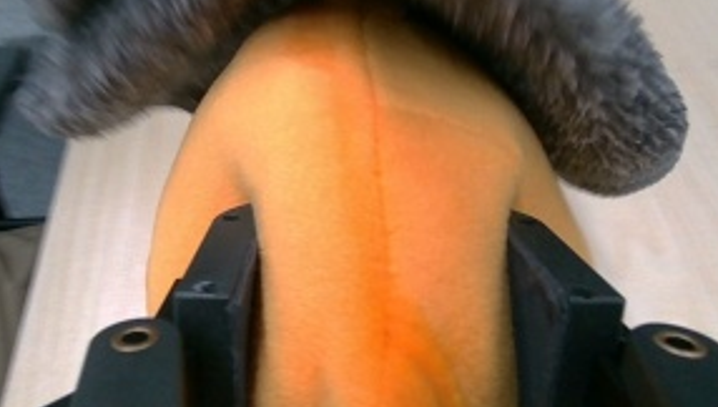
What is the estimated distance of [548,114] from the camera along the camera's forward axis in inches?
3.92

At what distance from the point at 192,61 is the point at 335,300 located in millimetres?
47

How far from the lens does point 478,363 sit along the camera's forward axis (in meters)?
0.08

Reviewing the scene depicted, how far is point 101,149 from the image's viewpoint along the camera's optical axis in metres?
0.25

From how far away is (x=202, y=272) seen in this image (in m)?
0.07

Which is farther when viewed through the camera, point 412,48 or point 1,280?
point 1,280

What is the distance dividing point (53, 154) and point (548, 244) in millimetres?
1216

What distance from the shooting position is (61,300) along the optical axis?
20.7 centimetres

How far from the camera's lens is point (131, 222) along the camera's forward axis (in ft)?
0.76

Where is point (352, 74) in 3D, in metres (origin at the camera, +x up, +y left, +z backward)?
(0.020, 0.001, -0.083)

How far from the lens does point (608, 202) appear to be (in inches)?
9.83

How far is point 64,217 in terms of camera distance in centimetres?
23.0

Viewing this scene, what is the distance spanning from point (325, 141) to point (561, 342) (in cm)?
4.2

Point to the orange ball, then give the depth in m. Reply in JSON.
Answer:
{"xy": [377, 282], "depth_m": 0.075}

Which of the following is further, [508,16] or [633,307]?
[633,307]

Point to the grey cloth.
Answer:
(440, 18)

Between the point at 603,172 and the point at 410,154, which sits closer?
the point at 410,154

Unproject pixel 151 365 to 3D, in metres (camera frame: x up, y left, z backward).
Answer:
(-0.018, 0.023, -0.059)
